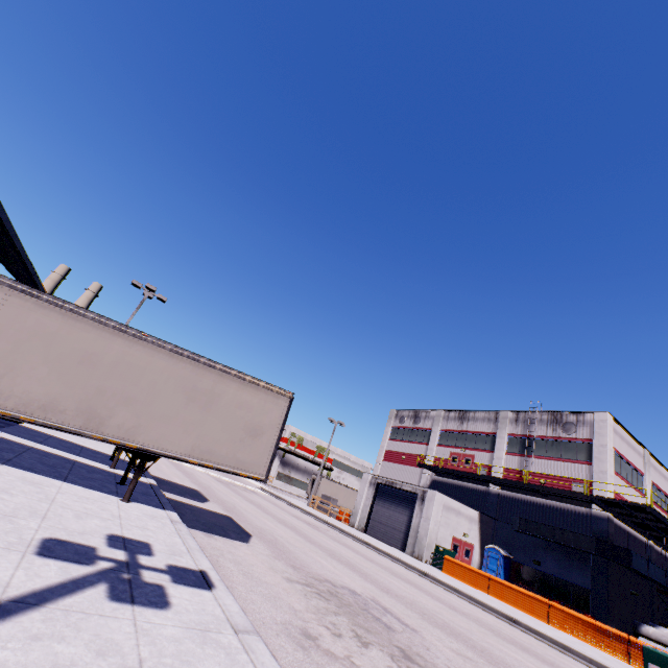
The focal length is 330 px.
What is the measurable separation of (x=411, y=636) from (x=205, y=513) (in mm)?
8136

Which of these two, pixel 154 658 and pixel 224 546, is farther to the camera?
pixel 224 546

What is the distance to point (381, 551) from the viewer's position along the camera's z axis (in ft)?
70.9

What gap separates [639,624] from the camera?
889 inches

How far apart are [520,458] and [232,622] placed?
3247 cm

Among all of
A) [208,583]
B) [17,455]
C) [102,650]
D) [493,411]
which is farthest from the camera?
[493,411]

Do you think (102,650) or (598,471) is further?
(598,471)

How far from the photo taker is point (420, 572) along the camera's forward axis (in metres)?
19.0

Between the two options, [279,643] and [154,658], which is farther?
[279,643]

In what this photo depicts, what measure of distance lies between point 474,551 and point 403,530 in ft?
20.2

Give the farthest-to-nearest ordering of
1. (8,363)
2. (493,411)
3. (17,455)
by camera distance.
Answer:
(493,411) → (17,455) → (8,363)

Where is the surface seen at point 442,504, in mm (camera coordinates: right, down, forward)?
(8323, 13149, 25734)

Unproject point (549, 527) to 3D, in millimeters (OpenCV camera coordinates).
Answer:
(15961, 14338, 24734)

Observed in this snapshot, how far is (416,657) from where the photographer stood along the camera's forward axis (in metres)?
6.58

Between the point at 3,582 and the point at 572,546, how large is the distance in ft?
100

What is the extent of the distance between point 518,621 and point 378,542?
1312 cm

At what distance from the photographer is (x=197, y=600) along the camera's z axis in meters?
4.65

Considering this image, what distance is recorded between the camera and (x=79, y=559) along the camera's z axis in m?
4.48

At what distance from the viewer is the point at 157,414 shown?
8898 millimetres

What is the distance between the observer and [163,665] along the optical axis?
3.11 m

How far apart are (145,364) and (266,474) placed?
477cm

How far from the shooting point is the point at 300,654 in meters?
4.89

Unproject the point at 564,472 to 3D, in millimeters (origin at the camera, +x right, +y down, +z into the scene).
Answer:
(18626, 11193, 27031)
